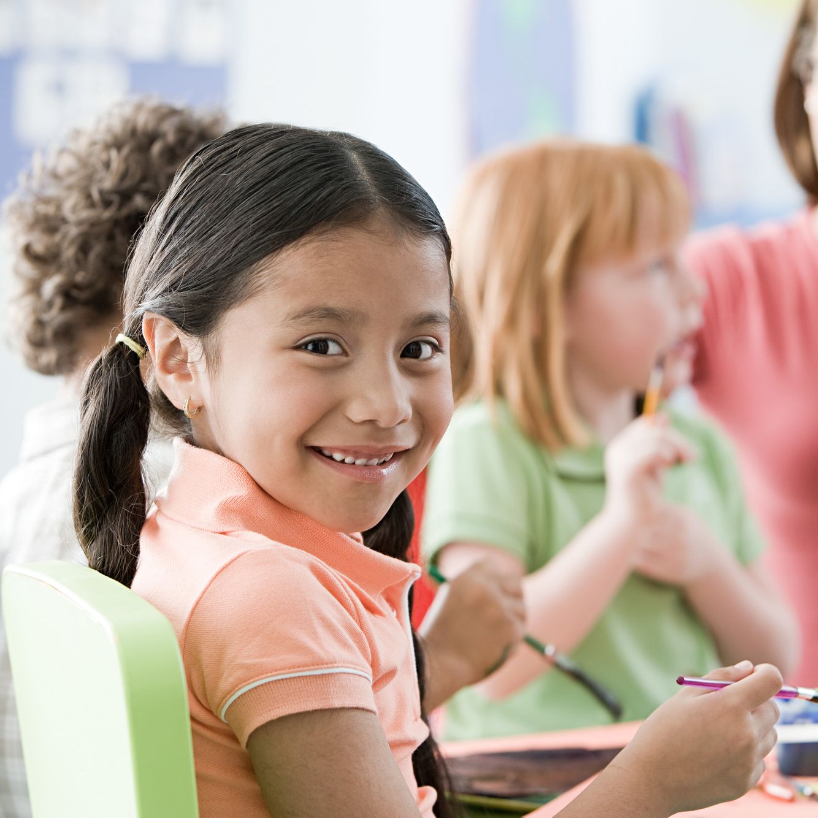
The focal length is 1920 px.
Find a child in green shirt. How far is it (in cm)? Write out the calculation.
Location: (584, 445)
Edges: (554, 141), (628, 715)
Span in pixels = sqrt((628 - 554)**2 + (715 - 141)**2) = 579 px
Physical span ~ 47.2 cm
Distance = focal length * physical span / span in pixels = 1920 * 47.2 / 579 = 156.5 cm
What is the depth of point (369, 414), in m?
0.982
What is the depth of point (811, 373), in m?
1.647
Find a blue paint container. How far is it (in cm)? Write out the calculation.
Location: (808, 737)
Edges: (803, 774), (813, 703)
Span in pixels = sqrt((813 - 803)**2 + (774 - 703)**2) = 72 px
Physical span ~ 4.6 cm
Distance = focal length * physical span / span in pixels = 1920 * 4.6 / 72 = 122.7 cm
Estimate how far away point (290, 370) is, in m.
0.977
